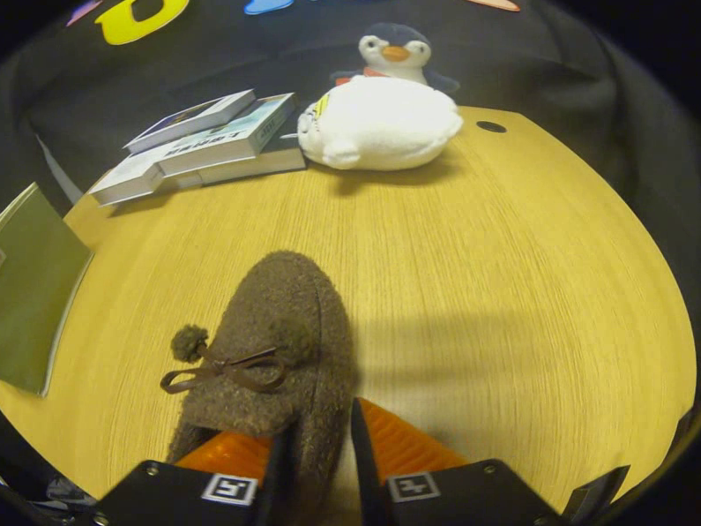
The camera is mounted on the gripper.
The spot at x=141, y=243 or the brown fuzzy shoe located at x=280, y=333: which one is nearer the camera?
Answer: the brown fuzzy shoe located at x=280, y=333
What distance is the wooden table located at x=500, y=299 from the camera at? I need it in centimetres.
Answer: 20.2 centimetres
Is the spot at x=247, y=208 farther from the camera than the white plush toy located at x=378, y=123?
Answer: yes
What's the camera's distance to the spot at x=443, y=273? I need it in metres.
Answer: 0.224 metres
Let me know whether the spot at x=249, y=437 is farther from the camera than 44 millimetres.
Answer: yes
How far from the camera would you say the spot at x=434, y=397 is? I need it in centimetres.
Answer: 16.2 centimetres
